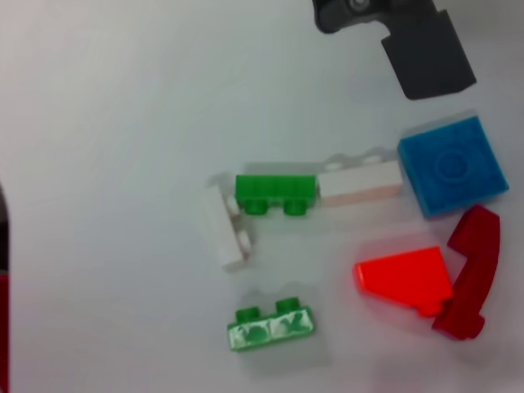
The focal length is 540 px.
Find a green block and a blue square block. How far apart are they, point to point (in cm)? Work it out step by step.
Green block: pixel (253, 332), depth ≈ 19.8 cm
Blue square block: pixel (452, 167), depth ≈ 21.3 cm
Offset across the image ≈ 9.8 cm
Depth offset = 21.3 - 19.8 = 1.5 cm
Distance = √(offset across the image² + depth offset²) = √(9.8² + 1.5²) = 9.9 cm
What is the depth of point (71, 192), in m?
0.232
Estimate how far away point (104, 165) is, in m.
0.235
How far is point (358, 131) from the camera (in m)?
0.230
